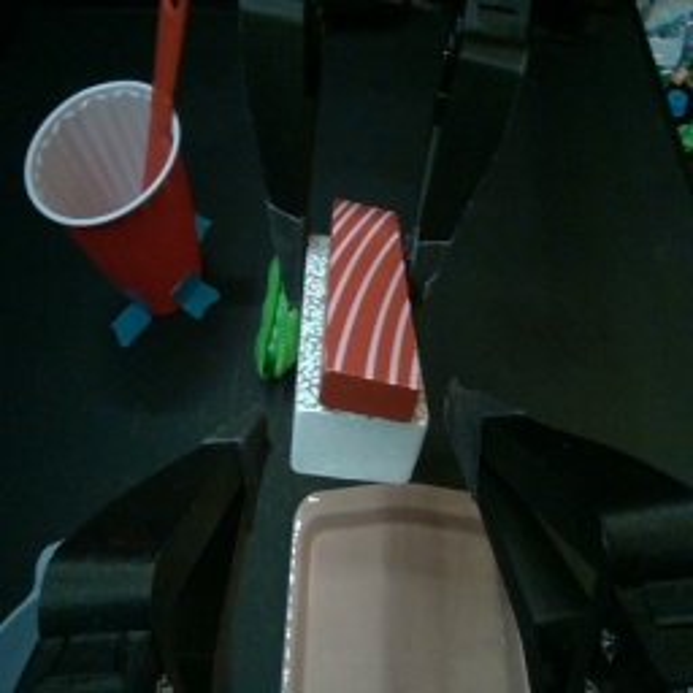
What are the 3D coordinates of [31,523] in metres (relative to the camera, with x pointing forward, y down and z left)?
(0.308, 0.096, 0.233)

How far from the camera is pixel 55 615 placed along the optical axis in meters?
0.067

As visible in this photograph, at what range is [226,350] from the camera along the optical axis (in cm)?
35.5

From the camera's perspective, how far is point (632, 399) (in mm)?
333

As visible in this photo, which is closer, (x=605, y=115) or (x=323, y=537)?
(x=323, y=537)

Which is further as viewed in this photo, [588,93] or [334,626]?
[588,93]

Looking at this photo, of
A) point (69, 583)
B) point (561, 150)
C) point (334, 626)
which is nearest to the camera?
point (69, 583)

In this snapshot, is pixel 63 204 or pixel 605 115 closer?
pixel 63 204

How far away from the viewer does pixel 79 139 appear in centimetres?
30.7

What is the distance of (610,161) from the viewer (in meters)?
0.425

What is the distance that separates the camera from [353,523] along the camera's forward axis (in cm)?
30.0

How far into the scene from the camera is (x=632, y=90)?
0.462 m

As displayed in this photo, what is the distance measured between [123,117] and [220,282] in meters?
0.121

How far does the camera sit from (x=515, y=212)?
40.3 centimetres

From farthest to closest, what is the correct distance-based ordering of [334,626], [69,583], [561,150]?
1. [561,150]
2. [334,626]
3. [69,583]

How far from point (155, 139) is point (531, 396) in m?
0.314

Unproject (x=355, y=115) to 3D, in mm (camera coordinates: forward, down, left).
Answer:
(457, -190, -9)

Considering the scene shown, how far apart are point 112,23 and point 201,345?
37.7 centimetres

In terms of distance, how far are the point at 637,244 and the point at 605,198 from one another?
0.046m

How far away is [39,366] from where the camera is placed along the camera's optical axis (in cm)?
35.3

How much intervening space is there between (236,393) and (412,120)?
0.943 ft

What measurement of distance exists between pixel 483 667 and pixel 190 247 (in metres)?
0.313

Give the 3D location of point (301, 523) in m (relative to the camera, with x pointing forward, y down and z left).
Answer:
(0.296, 0.091, 0.032)
